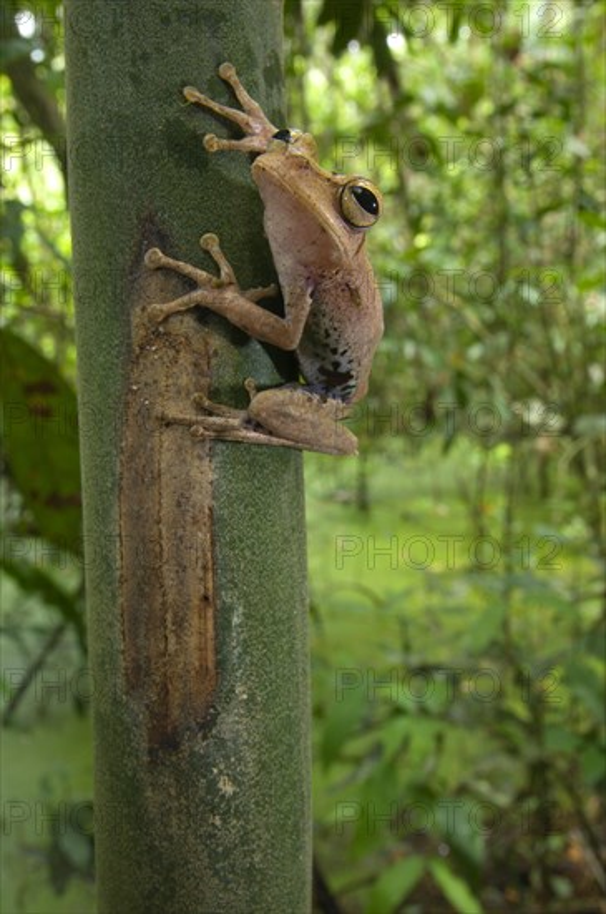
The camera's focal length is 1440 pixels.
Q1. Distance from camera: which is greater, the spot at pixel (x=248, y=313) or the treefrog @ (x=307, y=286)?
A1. The treefrog @ (x=307, y=286) is more distant.

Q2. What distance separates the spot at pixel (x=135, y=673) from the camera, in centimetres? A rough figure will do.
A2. It's about 24 centimetres away.

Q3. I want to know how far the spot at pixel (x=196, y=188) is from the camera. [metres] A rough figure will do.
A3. Estimated at 0.24 metres.

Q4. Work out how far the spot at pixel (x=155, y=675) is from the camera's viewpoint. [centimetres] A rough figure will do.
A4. About 24 centimetres.

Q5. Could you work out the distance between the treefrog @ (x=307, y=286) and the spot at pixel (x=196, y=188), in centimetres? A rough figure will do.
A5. Roughly 6 centimetres in a straight line.

